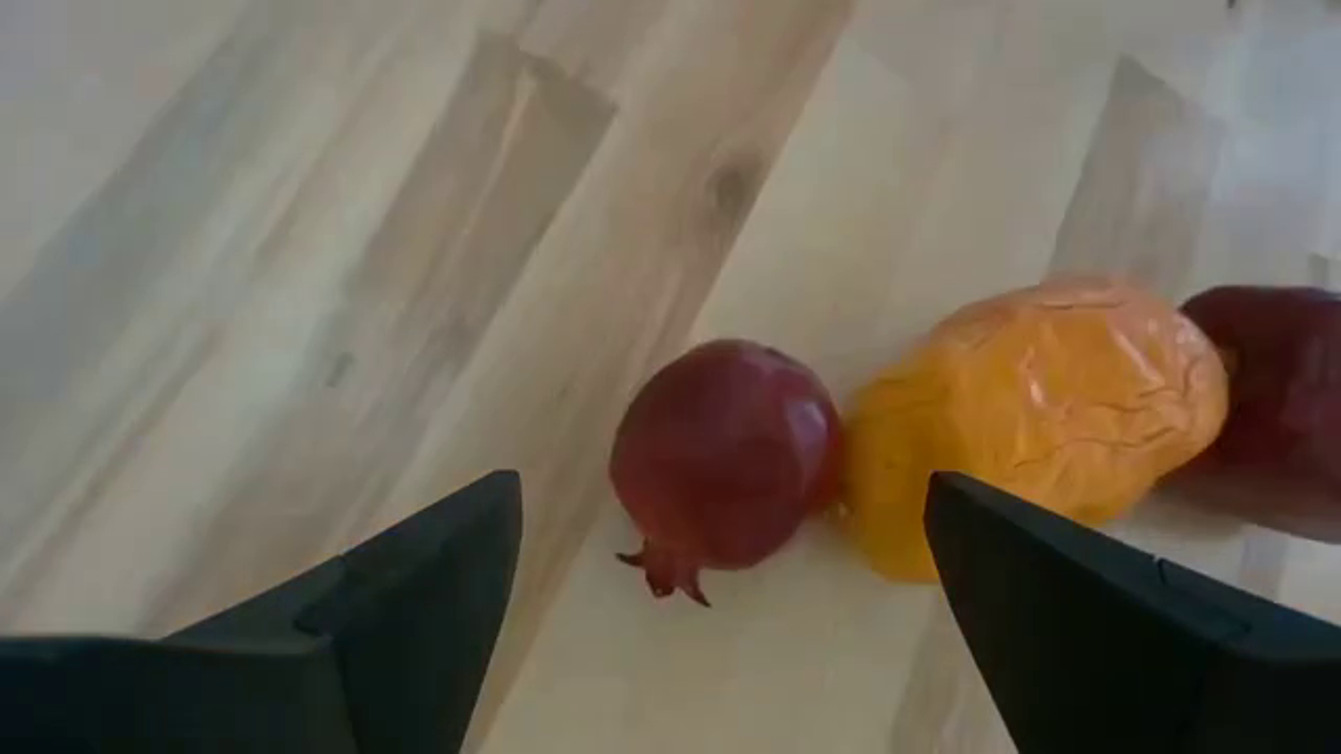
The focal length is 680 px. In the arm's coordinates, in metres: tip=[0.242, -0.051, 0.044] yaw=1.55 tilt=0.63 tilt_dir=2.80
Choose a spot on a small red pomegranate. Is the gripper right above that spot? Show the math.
Small red pomegranate: at (723, 461)
Where the gripper would land: (708, 509)
Offset right in the picture ≈ 0.002 m
Offset up in the picture ≈ 0.009 m
Picture right, in the arm's axes = (cos(yaw), sin(yaw)) = (cos(1.55), sin(1.55)) = (0.021, 1.000)
Picture up, in the arm's axes = (-sin(yaw), cos(yaw)) = (-1.000, 0.021)
Move = offset right · picture right + offset up · picture up = 0.002 · (0.021, 1.000) + 0.009 · (-1.000, 0.021) = (-0.009, 0.002) m
Goal = tip + move = (0.242, -0.051) + (-0.009, 0.002) = (0.233, -0.049) m
Length of the move = √((-0.009)² + 0.002²) = 0.009 m
Lined up (within 0.02 m)? 0.009 < 0.02, so yes
